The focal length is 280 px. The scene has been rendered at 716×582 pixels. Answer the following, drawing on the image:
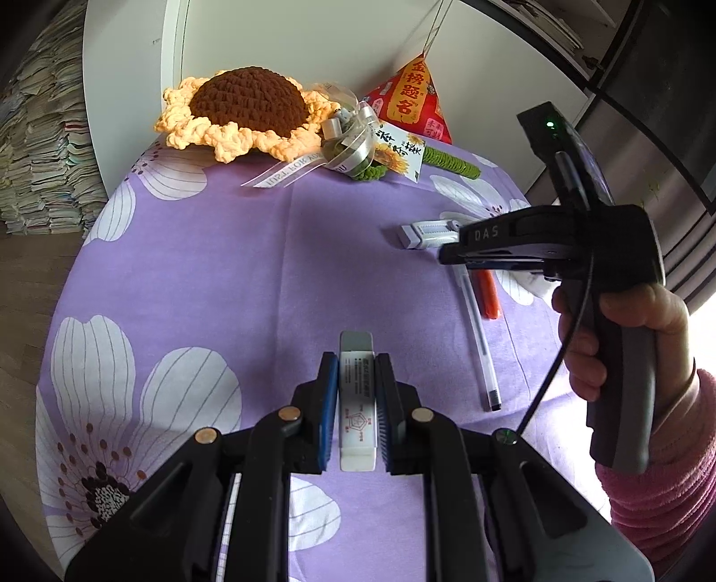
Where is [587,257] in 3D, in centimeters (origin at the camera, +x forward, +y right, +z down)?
(9.4, 10.6, -1.6)

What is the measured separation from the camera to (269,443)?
0.064m

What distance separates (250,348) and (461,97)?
68.9 cm

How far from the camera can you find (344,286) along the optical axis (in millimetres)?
195

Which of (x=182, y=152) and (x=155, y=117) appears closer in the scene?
(x=182, y=152)

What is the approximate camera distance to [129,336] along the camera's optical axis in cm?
12.5

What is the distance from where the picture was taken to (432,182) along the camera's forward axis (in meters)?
0.316

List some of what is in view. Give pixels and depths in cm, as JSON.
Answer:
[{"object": "white eraser", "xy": [356, 403], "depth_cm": 10.7}, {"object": "purple flowered tablecloth", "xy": [223, 268], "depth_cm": 17.3}]

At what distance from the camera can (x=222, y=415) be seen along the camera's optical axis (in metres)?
0.124

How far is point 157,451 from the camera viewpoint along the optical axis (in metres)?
0.098

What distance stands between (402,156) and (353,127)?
6.7 cm

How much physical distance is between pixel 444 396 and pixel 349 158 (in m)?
0.219

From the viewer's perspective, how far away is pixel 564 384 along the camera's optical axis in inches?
8.18

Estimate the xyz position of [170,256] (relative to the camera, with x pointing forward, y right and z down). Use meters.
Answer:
(0.164, -0.137, -0.026)

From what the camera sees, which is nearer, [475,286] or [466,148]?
[475,286]

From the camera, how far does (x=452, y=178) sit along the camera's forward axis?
0.348 meters

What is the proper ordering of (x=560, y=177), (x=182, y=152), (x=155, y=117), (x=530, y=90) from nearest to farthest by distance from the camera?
(x=560, y=177)
(x=182, y=152)
(x=155, y=117)
(x=530, y=90)

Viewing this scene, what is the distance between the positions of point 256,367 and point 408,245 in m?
0.156
